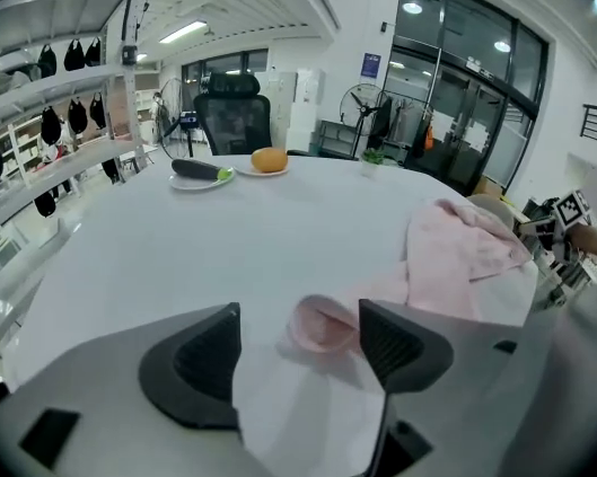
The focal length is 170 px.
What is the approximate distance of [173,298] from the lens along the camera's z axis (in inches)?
6.10

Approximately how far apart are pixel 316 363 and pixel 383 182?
1.655ft

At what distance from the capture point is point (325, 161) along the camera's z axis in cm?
54.4

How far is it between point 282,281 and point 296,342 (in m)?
0.068

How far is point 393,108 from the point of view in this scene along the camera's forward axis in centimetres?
237.3

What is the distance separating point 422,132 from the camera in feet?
7.802

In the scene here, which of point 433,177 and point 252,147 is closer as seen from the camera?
point 252,147

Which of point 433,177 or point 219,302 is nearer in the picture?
point 219,302

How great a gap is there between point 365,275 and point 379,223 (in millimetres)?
135

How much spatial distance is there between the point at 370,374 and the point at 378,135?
3.603 m

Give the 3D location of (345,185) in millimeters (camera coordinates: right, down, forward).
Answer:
(122, -135, 413)

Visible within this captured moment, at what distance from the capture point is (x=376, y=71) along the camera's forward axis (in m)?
2.004

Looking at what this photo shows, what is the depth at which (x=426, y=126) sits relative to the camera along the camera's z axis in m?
2.304

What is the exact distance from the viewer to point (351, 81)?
7.429 ft

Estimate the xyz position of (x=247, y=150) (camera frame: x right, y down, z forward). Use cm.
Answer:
(-34.6, -59.0, 103.2)

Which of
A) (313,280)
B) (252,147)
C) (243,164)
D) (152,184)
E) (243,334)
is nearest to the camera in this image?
(243,334)

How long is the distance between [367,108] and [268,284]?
277.8 cm

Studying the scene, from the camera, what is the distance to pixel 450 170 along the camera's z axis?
2.620m

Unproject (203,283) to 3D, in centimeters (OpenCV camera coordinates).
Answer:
(-10.5, 5.2, 17.5)

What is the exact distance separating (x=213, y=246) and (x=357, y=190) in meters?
0.347

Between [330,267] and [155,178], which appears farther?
[155,178]

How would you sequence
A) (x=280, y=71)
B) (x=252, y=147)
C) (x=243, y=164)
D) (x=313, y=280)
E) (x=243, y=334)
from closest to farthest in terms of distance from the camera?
(x=243, y=334), (x=313, y=280), (x=243, y=164), (x=252, y=147), (x=280, y=71)

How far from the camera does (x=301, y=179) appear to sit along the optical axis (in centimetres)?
40.4
